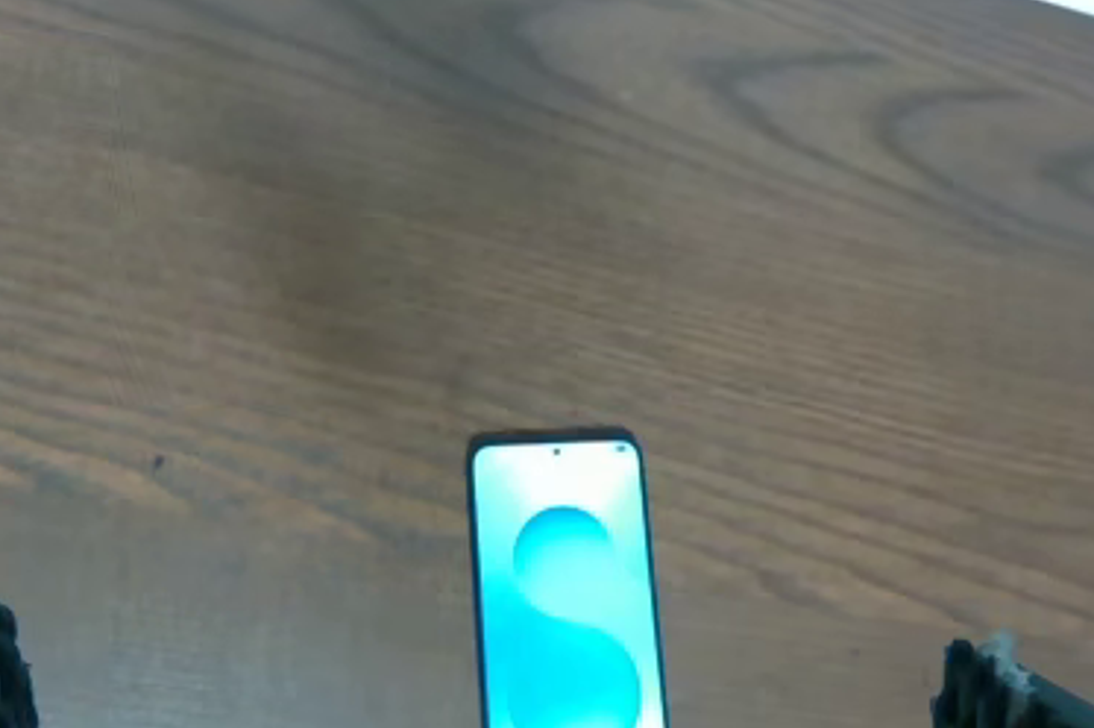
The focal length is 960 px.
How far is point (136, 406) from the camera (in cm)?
37.7
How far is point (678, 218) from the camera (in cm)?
45.0
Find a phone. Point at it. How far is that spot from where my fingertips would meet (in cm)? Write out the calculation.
Where the fingertips would meet: pixel (482, 707), depth ≈ 9.5 cm
Phone: pixel (573, 673), depth ≈ 38.1 cm
Forward = object depth − fingertip depth = 38.1 − 9.5 = 28.6 cm
Right of the fingertips ≈ 3.3 cm
Down from the fingertips ≈ 8.7 cm
Total distance = √(forward² + right² + down²) = √(28.6² + 3.3² + 8.7²) = 30.1 cm
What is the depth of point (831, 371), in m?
0.447
